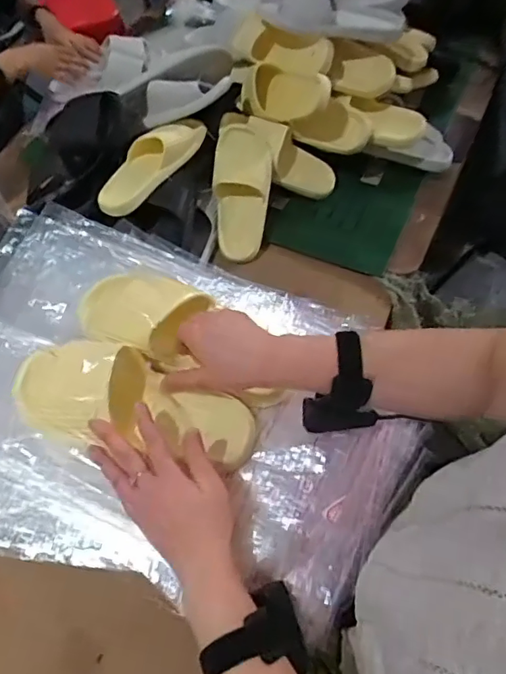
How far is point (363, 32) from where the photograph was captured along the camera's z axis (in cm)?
96.8

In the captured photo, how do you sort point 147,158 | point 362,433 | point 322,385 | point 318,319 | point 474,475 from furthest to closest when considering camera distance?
point 147,158
point 318,319
point 362,433
point 322,385
point 474,475

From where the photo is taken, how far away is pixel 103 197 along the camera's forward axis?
91.5 cm

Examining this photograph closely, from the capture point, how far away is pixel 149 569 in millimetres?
487

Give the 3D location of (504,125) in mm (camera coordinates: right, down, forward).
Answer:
(729, -617, 1503)

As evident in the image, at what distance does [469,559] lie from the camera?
1.030 feet

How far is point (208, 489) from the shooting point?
0.462 metres

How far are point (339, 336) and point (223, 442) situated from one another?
0.165 meters

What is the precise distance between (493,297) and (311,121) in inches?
44.52

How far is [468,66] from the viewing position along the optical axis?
147.9cm

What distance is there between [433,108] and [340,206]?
0.549m

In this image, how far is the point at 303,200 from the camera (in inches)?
42.63

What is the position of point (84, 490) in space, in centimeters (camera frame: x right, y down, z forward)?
(-17.2, 15.6, 52.5)

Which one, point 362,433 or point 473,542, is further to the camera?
point 362,433

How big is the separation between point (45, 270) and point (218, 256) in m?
0.416

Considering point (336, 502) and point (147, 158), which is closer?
point (336, 502)

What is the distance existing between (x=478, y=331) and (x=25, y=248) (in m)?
0.560

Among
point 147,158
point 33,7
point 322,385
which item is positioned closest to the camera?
point 322,385

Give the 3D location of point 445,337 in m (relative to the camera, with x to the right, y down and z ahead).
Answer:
(0.178, -0.001, 0.486)

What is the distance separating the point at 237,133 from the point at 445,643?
912 mm

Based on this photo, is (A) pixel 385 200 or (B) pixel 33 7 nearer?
(A) pixel 385 200

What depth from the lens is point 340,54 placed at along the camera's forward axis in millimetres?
1000

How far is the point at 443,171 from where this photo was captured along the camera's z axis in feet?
3.720
